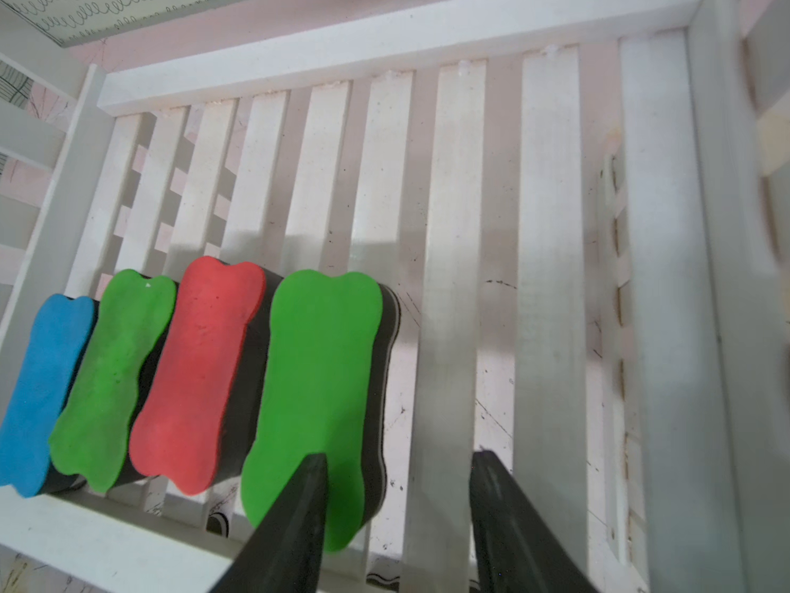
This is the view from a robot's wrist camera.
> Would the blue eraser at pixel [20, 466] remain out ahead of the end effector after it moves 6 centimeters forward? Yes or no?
No.
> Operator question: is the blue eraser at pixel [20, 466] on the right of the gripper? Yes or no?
No.
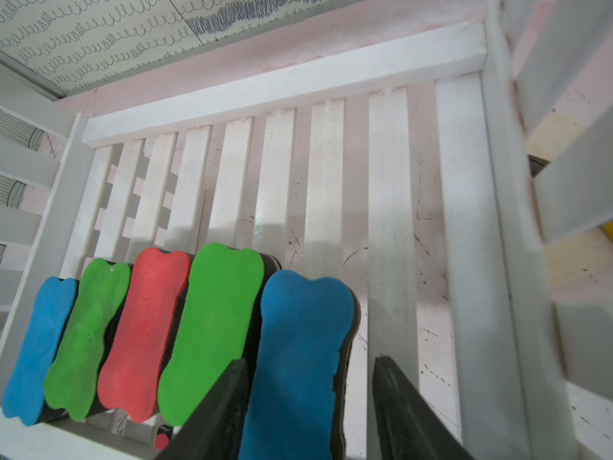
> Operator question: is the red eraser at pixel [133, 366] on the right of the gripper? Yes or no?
No.
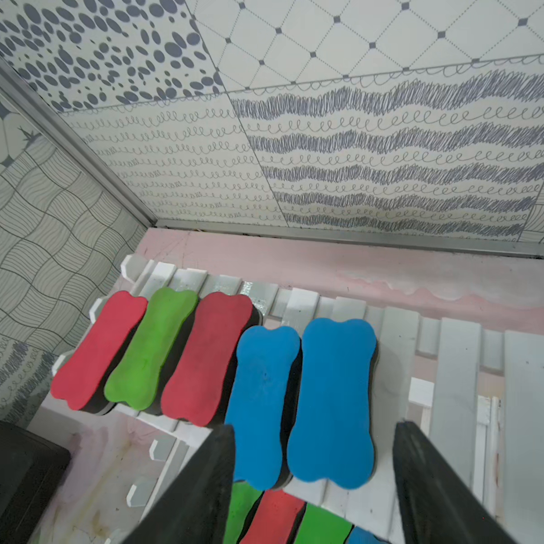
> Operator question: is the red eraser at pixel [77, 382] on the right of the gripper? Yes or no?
No.
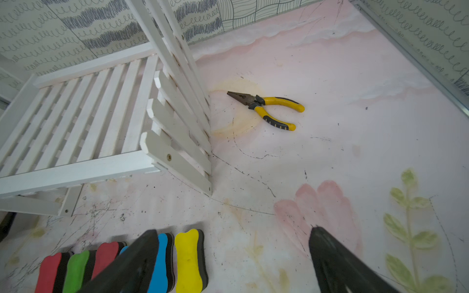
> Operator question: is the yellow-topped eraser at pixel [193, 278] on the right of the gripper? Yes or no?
No.
